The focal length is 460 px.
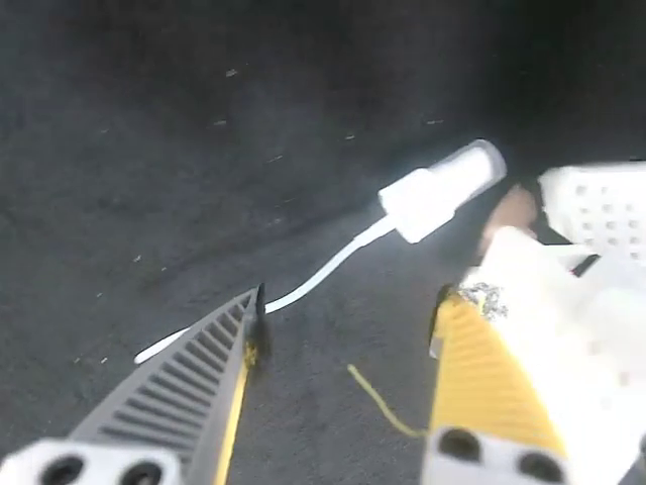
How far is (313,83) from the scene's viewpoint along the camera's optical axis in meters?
0.160

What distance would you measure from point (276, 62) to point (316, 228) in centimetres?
6.4

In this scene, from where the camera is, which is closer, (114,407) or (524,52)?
(114,407)

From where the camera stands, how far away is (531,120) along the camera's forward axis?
0.174 meters

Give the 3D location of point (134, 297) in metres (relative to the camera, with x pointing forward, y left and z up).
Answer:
(0.188, 0.073, -0.025)

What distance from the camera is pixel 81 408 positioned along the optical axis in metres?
0.210

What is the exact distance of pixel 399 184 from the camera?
177 millimetres

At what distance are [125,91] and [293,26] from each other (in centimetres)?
6.0

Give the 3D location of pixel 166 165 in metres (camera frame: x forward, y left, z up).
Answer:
(0.167, 0.053, 0.026)

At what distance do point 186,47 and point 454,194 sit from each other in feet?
0.363

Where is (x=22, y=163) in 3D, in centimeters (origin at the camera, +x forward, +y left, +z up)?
(16.2, 10.2, 2.6)

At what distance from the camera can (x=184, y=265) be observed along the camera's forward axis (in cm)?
18.4

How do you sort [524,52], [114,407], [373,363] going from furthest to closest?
1. [373,363]
2. [524,52]
3. [114,407]

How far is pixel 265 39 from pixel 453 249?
0.111m

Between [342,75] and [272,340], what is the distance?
11.5cm

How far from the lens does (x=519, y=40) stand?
16.1 centimetres

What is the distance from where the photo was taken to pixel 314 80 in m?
0.159

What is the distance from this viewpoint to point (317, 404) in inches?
8.79

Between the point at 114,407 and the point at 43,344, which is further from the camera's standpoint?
the point at 43,344

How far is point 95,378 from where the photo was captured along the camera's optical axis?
204 mm

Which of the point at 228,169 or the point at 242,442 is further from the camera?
the point at 242,442

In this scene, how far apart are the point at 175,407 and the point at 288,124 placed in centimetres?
10.7

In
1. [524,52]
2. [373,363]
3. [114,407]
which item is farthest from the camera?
[373,363]
